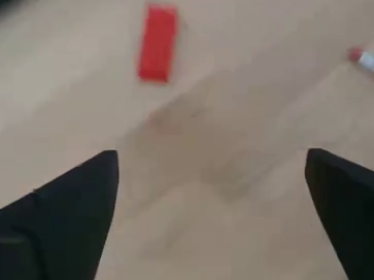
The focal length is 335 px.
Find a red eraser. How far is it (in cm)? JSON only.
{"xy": [158, 42], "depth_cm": 21.6}
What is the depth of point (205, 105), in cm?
22.4
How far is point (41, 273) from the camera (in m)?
0.061
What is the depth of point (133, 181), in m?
0.221
